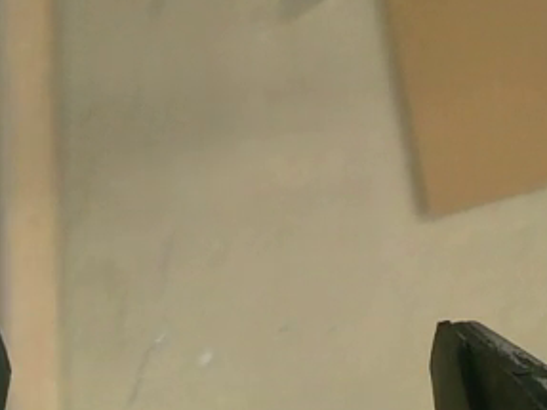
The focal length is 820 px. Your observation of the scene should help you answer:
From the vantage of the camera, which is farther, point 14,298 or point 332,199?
point 332,199

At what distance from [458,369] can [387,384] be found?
0.220m

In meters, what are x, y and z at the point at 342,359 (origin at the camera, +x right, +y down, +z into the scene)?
(0.029, 0.065, 0.348)

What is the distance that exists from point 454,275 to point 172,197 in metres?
0.140

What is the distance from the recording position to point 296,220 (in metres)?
0.338

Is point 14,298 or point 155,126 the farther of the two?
point 155,126

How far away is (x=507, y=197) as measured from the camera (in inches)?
15.36

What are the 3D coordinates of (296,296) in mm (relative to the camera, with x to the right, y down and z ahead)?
(9, 38, 338)

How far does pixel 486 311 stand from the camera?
1.260 feet

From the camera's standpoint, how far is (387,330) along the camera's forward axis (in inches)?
14.10

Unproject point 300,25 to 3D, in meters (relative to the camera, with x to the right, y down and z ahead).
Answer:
(0.011, -0.074, 0.340)

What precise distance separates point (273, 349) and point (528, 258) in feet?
0.466

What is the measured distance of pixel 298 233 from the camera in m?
0.339

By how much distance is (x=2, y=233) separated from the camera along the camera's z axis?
28.5 centimetres

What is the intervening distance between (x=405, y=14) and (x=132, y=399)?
0.200 m

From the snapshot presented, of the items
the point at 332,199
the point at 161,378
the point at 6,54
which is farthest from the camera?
the point at 332,199

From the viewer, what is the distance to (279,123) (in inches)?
13.20

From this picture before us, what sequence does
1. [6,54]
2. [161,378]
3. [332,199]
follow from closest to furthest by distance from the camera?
[6,54]
[161,378]
[332,199]

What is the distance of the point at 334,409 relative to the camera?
0.345 meters

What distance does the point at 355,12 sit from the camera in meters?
0.352

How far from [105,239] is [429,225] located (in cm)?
14.9

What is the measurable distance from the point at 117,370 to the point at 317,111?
0.132m
